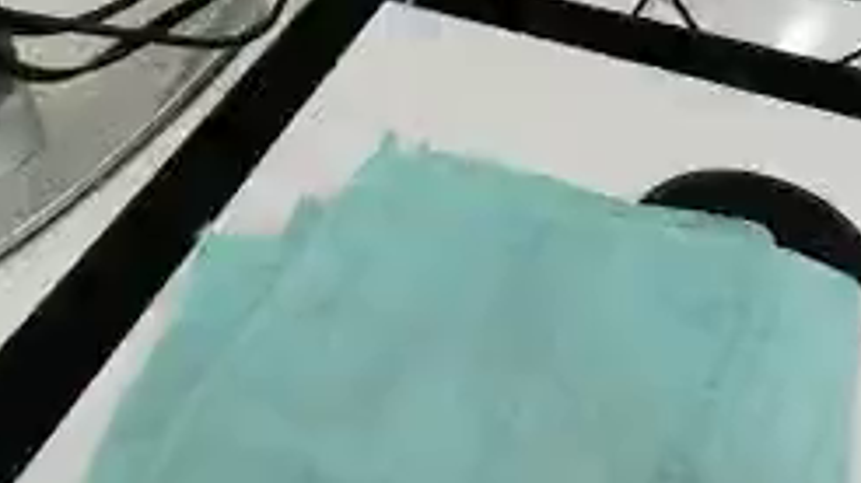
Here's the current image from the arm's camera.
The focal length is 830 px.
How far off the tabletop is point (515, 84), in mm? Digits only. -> 0
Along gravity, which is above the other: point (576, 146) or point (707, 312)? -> point (707, 312)
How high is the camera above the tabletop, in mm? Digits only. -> 223
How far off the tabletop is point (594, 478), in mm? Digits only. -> 19
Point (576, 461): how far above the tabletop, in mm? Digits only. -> 19
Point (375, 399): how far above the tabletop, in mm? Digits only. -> 21
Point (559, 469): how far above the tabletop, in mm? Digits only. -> 19
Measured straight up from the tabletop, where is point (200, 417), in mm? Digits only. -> 19
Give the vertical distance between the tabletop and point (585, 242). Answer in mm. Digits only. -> 19
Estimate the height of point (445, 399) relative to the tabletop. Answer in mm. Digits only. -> 20
